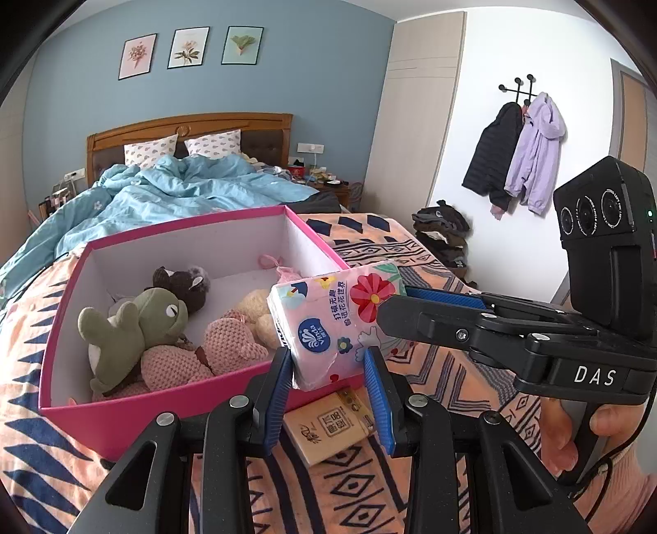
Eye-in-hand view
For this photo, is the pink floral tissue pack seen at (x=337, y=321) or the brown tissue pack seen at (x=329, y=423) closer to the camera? The pink floral tissue pack
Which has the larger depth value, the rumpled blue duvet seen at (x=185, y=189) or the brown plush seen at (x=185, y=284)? The rumpled blue duvet
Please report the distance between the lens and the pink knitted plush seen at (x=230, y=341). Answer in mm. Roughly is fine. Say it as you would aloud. Two hundred four millimetres
